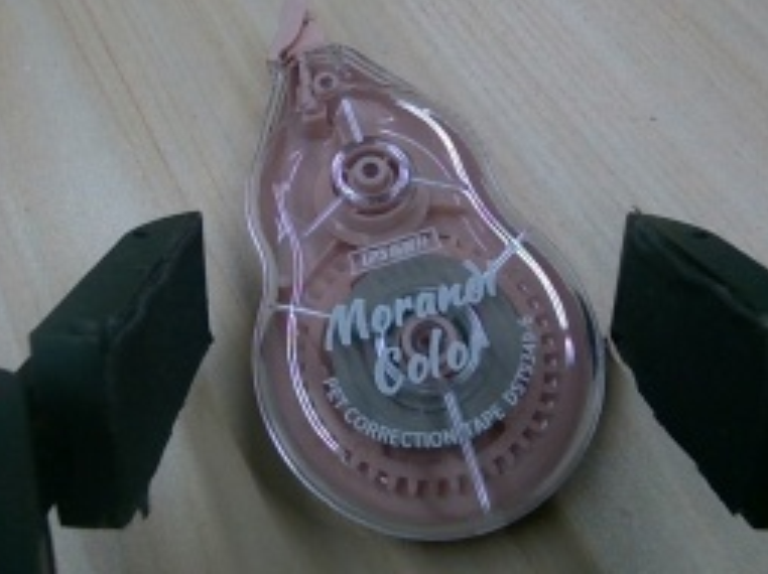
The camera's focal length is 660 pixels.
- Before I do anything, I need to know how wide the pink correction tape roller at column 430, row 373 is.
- 0.048 m.
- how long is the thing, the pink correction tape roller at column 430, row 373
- 0.070 m.
